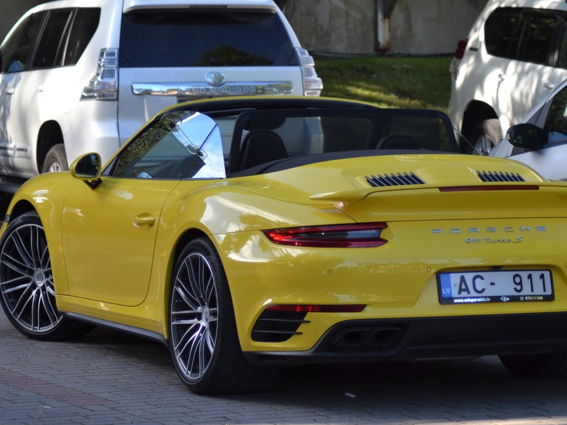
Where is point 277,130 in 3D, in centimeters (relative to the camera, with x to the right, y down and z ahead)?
(-3, -40, 1219)

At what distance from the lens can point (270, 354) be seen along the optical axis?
35.5 feet

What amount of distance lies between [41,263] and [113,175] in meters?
1.22

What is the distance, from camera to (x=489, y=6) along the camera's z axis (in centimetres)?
2853

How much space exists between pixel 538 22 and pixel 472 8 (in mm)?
23356

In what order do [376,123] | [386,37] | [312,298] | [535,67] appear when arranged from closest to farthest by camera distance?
[312,298] → [376,123] → [535,67] → [386,37]

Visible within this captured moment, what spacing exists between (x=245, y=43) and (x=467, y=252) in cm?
1068

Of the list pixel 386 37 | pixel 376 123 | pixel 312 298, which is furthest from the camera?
pixel 386 37

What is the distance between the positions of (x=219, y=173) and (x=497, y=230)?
1.70 meters

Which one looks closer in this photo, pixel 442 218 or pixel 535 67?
pixel 442 218

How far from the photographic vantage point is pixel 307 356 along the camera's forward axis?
35.0 feet

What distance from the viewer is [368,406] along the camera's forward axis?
450 inches

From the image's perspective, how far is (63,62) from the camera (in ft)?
74.5

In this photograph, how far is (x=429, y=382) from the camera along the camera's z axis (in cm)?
1255

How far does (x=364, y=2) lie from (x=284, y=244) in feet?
120

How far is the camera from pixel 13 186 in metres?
25.0

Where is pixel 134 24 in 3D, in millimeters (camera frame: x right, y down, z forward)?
(-1241, -1567, 21151)

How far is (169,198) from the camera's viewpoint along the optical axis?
40.2 feet

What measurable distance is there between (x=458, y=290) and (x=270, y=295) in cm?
80

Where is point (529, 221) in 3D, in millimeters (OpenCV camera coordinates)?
(1079, 38, 11124)

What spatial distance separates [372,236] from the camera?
35.0ft

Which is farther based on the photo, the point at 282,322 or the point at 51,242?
the point at 51,242

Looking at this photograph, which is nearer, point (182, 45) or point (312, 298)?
point (312, 298)
